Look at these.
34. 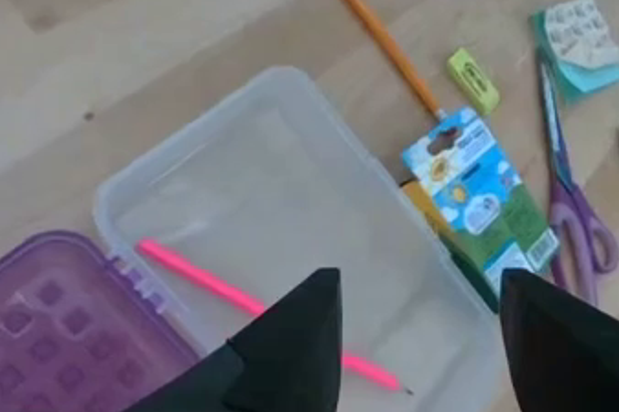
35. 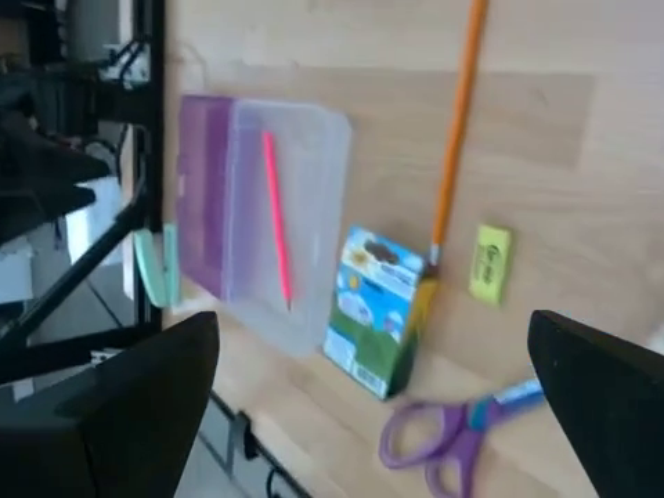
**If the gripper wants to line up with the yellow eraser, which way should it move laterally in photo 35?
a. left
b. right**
b. right

